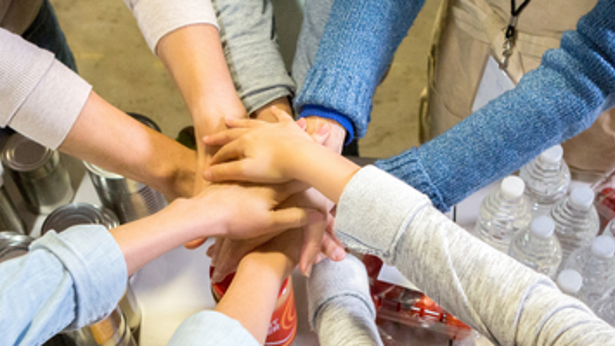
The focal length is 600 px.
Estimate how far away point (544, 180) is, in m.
0.961
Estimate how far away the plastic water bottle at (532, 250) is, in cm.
82.7
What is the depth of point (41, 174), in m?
0.986
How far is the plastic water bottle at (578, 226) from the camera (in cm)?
88.4
